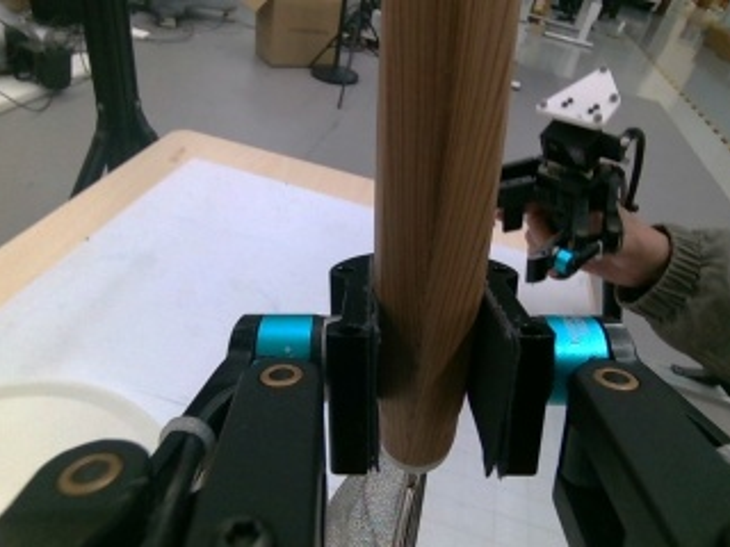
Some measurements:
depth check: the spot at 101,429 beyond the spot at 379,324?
Yes
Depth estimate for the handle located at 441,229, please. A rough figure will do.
It's roughly 8 cm from the lens.
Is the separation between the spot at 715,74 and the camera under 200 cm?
No
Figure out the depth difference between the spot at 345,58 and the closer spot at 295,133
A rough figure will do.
I'd say 85 cm.
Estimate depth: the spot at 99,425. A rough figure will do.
It's 32 cm away.
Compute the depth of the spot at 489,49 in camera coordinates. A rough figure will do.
About 7 cm from the camera.
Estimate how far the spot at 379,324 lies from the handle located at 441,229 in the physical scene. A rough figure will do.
I'd say 2 cm.
